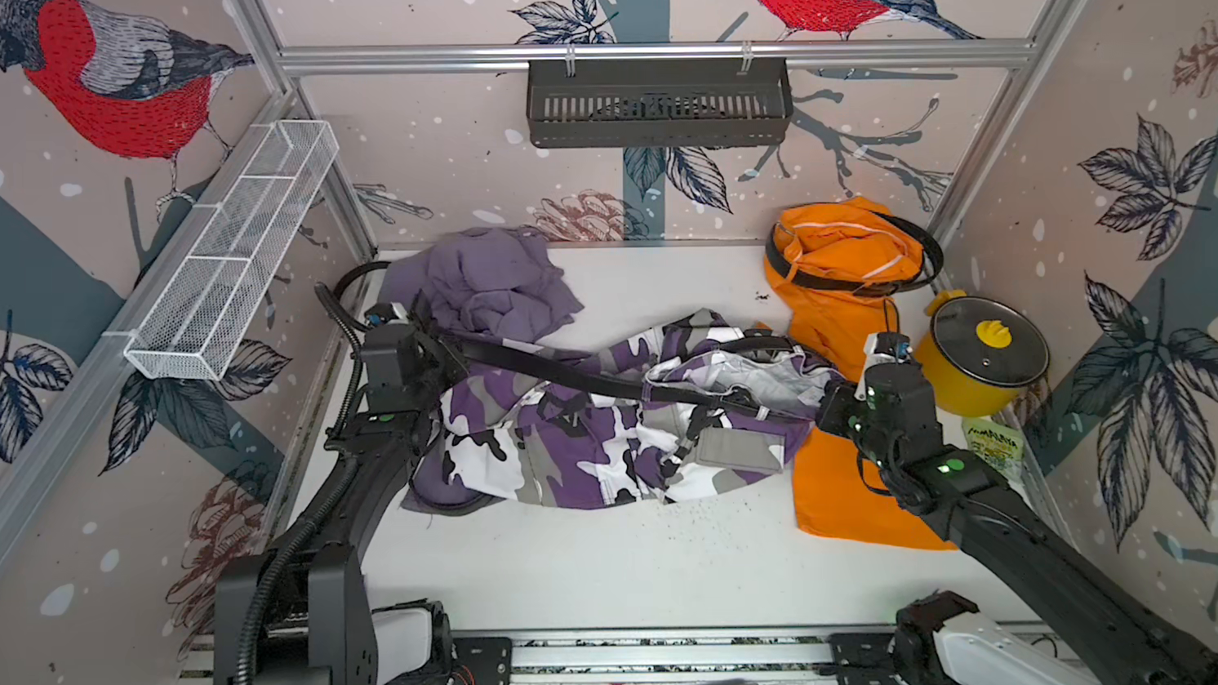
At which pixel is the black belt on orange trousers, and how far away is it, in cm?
(905, 283), 110.1 cm
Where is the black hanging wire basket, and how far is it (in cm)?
(571, 104), 95.8 cm
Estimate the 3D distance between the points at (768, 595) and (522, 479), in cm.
37.6
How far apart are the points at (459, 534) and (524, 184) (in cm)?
64.7
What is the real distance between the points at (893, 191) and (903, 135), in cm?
13.1
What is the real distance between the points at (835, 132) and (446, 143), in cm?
71.7
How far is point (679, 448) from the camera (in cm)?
85.0
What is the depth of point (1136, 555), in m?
0.771
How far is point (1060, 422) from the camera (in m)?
0.901
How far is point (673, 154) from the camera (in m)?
1.131
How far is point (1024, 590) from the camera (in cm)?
50.6
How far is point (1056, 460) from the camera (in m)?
0.924
